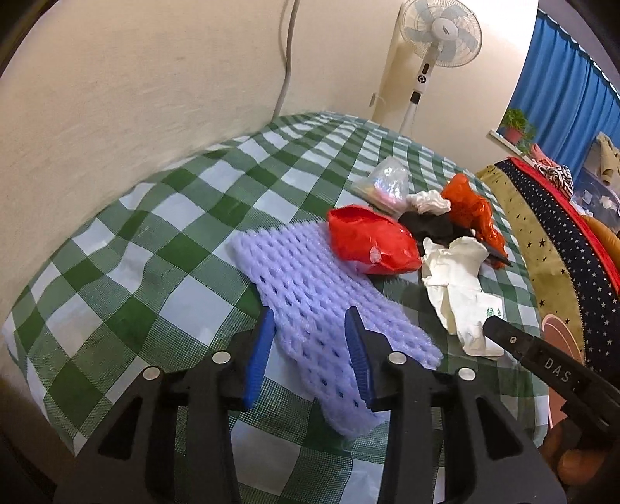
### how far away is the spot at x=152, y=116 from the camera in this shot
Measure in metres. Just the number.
0.157

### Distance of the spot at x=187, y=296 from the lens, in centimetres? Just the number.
12.1

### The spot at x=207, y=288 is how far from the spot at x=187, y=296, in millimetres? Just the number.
13

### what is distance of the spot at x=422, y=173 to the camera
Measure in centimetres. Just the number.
38.6

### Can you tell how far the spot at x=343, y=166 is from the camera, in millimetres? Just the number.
295

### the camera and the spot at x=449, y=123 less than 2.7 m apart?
Yes

